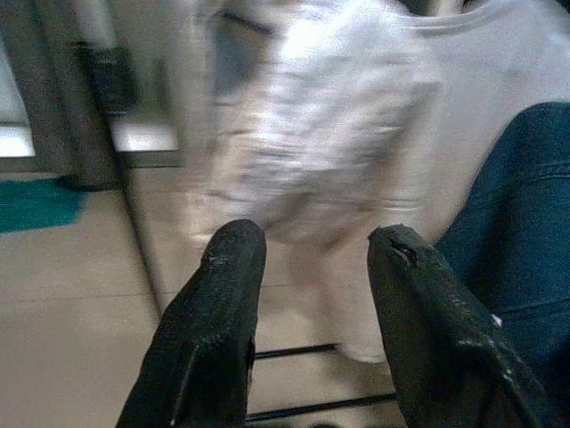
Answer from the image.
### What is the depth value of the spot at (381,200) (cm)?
It's roughly 40.5 cm from the lens.

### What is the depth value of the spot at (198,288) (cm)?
It's roughly 6.9 cm from the lens.

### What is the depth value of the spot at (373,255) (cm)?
It's roughly 9.5 cm from the lens.

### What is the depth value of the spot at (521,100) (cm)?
It's roughly 41.1 cm from the lens.

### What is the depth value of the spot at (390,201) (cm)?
It's roughly 39.9 cm from the lens.

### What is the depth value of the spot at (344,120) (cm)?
It's roughly 33.9 cm from the lens.

